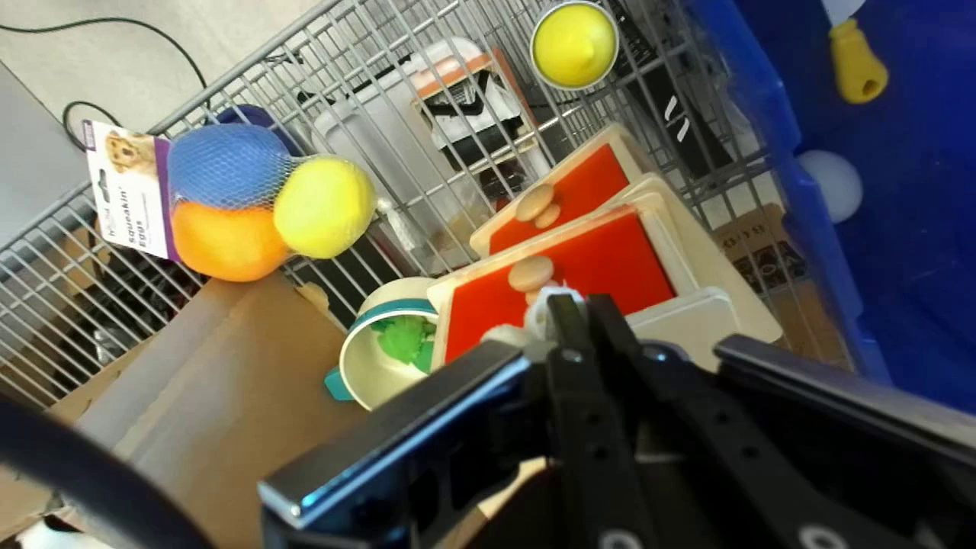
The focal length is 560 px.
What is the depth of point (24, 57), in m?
1.090
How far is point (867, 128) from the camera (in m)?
0.370
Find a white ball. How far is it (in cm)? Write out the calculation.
Pixel: (825, 165)
Endpoints: (818, 150), (853, 213)
Apparent size = √((853 − 818)² + (213 − 150)²) = 72 px
Actual size ≈ 4.8 cm
Distance from the camera = focal length × actual size / apparent size = 560 × 4.8 / 72 = 37.3 cm
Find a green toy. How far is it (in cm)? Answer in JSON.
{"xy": [405, 338], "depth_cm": 47.1}
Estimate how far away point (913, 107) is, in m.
0.354
